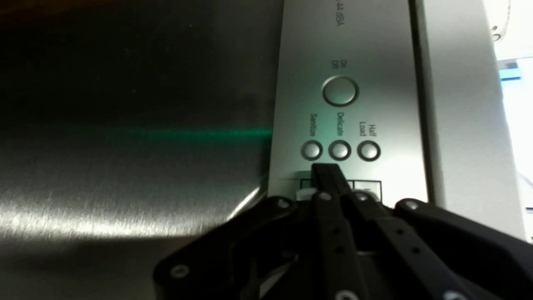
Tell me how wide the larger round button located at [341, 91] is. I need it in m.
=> 0.02
